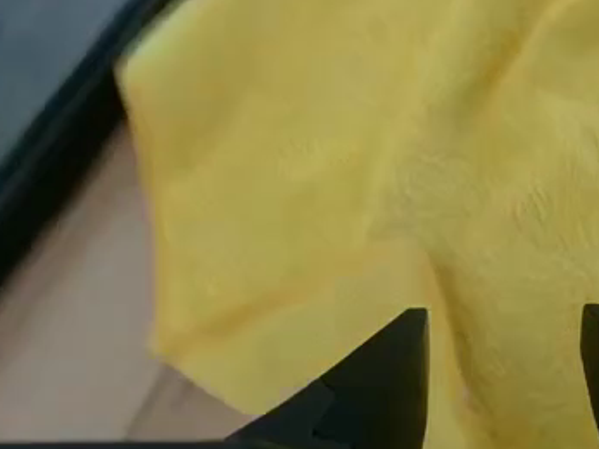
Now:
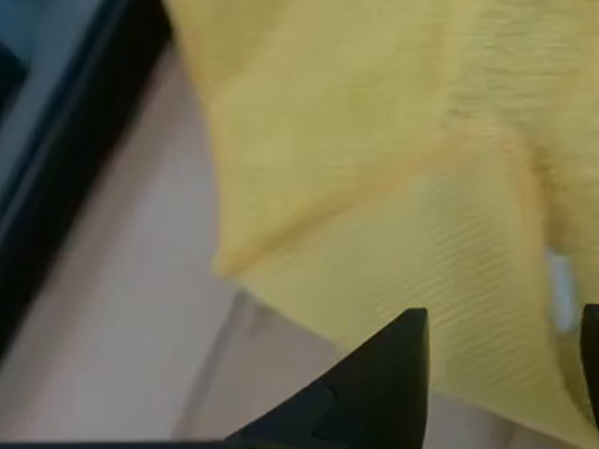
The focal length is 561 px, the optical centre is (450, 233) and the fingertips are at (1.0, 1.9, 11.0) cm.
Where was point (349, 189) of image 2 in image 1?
[281, 286]
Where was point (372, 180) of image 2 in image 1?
[302, 281]
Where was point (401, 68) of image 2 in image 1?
[333, 186]
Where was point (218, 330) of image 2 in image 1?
[140, 403]
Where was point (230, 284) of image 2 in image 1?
[155, 365]
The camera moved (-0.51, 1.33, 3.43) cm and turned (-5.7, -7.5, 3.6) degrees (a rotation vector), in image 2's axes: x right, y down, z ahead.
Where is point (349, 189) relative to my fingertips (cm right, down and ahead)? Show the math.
Match in image 1: (281, 286)
Lens distortion: small
Without the rotation = (281, 286) rotated by (5.7, 7.5, -3.6) degrees = (361, 237)
Shift in y = 237 − 189 = 48 px
Pixels from centre = 237 − 233 = 4 px
Depth = (focal length × move down − pixels from centre × move ahead) / shift = (561 × 1.33 − 4 × 3.43) / 48 = (746.13 − 13.72) / 48 = 732.41 / 48 = 15.3 cm
Right of the camera = (x − centre x) × depth / focal length = (349 − 450) × 15.3 / 561 = -2.8 cm
Down from the camera = (y − centre y) × depth / focal length = (189 − 233) × 15.3 / 561 = -1.2 cm
From the fingertips = (right, down, depth) − fingertips = (-2.8, -1.2, 15.3) − (1.0, 1.9, 11.0) = (-3.8, -3.1, 4.3) cm
Between the fingers? no
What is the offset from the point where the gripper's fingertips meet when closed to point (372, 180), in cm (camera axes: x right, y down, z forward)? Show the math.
Match in image 1: (302, 281)
Lens distortion: small
Without the rotation = (302, 281) rotated by (5.7, 7.5, -3.6) degrees = (380, 231)
Shift in y = 231 − 180 = 51 px
Pixels from centre = 231 − 233 = -2 px
Depth = (focal length × move down − pixels from centre × move ahead) / shift = (561 × 1.33 − (-2) × 3.43) / 51 = (746.13 − (-6.86)) / 51 = 752.99 / 51 = 14.8 cm
Right of the camera = (x − centre x) × depth / focal length = (372 − 450) × 14.8 / 561 = -2.1 cm
Down from the camera = (y − centre y) × depth / focal length = (180 − 233) × 14.8 / 561 = -1.4 cm
From the fingertips = (right, down, depth) − fingertips = (-2.1, -1.4, 14.8) − (1.0, 1.9, 11.0) = (-3.1, -3.3, 3.8) cm
Between the fingers? no
